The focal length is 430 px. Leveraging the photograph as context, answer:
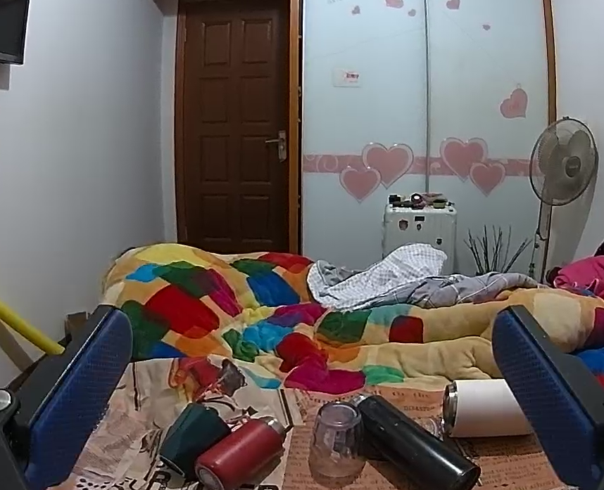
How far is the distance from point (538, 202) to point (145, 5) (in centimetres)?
279.8

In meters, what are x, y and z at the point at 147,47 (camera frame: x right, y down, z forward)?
(-1.061, -1.304, 2.572)

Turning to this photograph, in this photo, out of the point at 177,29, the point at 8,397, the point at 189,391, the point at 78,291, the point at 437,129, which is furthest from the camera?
the point at 177,29

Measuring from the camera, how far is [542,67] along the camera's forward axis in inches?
83.20

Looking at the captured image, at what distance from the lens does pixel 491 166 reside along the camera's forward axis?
227.9cm

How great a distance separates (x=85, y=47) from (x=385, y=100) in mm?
1631

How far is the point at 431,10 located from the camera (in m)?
2.096

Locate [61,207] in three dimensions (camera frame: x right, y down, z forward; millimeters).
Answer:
(-1103, -143, 1765)

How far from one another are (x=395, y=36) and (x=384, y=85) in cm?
29.0

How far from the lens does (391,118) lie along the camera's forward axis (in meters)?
2.280

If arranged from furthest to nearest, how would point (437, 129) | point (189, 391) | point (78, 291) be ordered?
point (437, 129) > point (78, 291) > point (189, 391)

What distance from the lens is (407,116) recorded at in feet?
7.440

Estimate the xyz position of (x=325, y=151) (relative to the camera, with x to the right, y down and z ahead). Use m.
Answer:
(0.130, -0.516, 2.356)

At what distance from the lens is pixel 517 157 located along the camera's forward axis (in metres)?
2.252

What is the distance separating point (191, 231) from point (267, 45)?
146.7cm

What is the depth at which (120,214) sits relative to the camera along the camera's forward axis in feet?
7.916

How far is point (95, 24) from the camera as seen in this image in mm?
1858

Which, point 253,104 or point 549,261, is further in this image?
point 253,104

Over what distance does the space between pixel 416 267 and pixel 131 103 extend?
207.0cm

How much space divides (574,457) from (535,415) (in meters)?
0.018

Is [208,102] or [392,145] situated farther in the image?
[208,102]

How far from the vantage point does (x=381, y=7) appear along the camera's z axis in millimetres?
2126

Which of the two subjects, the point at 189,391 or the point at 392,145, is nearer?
the point at 189,391
